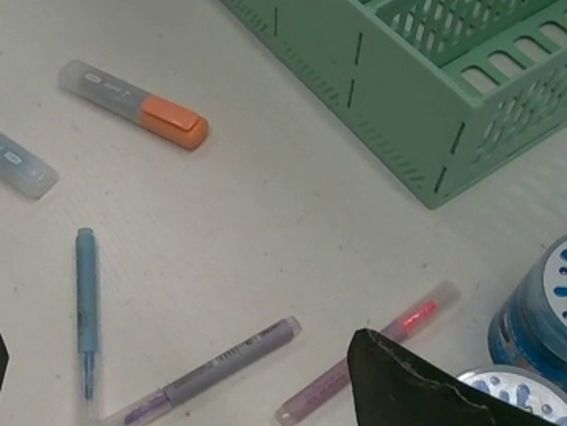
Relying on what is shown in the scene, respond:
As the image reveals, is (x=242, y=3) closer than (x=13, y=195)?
No

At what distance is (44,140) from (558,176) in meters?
0.330

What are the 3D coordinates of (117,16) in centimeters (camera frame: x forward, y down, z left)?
(47.7, -15.1, 12.9)

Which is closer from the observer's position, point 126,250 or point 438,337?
point 438,337

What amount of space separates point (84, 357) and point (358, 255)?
16.8 cm

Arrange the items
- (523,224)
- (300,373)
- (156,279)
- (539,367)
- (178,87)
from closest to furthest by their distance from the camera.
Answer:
(539,367) < (300,373) < (156,279) < (523,224) < (178,87)

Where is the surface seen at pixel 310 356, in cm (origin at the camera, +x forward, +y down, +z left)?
(33.2, 7.7, -1.4)

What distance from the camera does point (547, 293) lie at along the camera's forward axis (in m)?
0.279

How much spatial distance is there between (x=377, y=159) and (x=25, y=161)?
225mm

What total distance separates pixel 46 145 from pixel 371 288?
23.4cm

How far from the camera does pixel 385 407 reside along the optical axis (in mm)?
125

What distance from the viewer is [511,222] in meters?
0.383

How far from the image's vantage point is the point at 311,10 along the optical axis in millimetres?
389

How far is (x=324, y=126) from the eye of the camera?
16.54 inches

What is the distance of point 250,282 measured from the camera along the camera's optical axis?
355 millimetres

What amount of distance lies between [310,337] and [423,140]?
0.125 metres

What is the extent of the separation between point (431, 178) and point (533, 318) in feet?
0.356

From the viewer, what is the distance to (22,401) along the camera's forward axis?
310 mm

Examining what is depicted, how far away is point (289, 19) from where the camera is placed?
0.416m

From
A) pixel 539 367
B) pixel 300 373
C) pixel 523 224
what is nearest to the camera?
pixel 539 367

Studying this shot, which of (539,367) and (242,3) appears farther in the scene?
(242,3)

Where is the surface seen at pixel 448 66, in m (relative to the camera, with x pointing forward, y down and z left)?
(0.445, -0.098, -0.110)

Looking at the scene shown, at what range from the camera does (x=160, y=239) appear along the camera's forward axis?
369 mm
